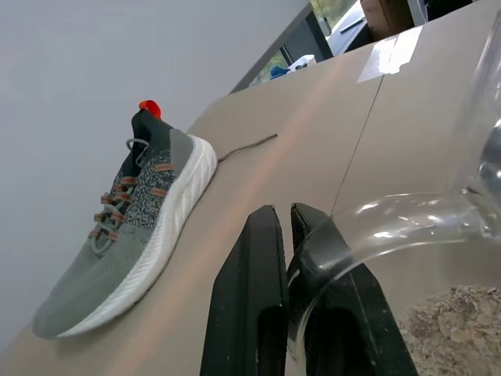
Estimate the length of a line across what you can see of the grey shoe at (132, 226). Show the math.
Real size ≈ 23.5 cm
Endpoints: (80, 332), (180, 131)
Apparent size = √((180 - 80)² + (332 - 131)²) = 225 px
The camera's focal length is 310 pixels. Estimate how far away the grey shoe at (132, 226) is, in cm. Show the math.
Distance from the camera = focal length × real size / apparent size = 310 × 23.5 / 225 = 32.4 cm
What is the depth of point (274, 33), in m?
1.004
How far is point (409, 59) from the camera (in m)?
0.335
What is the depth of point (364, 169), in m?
0.254
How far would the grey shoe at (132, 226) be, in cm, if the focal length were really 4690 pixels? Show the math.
Distance from the camera = focal length × real size / apparent size = 4690 × 23.5 / 225 = 489.8 cm
